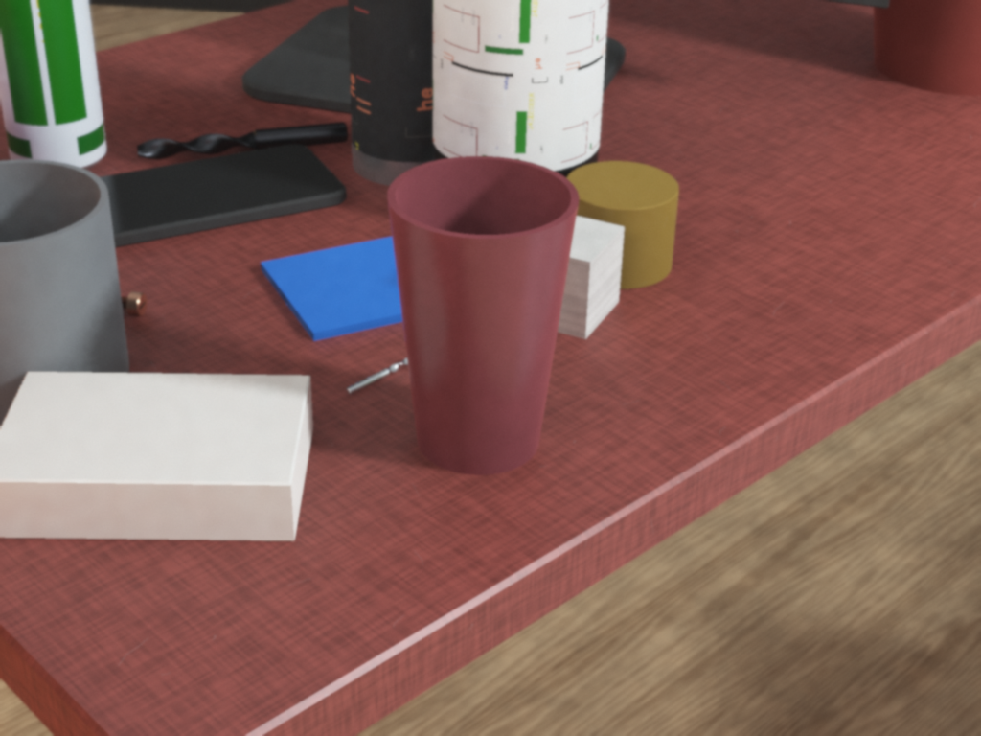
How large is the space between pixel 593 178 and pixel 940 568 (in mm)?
1362

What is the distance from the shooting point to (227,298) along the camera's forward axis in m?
0.73

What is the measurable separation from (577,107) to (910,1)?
1.031 feet

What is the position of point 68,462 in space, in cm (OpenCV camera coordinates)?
(-15.7, 3.5, 56.2)

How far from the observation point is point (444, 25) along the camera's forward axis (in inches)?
29.16

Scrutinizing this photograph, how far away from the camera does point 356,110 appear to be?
0.83 meters

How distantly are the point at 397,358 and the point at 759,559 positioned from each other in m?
1.36

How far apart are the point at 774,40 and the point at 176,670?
0.71 metres

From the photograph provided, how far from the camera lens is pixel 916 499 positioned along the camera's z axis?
2076mm

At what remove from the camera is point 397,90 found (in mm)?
807

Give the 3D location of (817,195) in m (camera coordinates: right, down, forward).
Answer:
(0.182, -0.096, 0.840)

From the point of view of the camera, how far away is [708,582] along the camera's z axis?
6.289 feet

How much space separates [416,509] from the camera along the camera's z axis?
0.59 meters

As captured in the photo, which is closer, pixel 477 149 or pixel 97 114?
pixel 477 149

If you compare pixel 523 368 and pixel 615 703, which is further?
pixel 615 703

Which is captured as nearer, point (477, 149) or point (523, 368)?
point (523, 368)

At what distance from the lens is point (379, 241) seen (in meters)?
0.77

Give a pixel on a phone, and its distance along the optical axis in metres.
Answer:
(218, 193), 0.806 metres
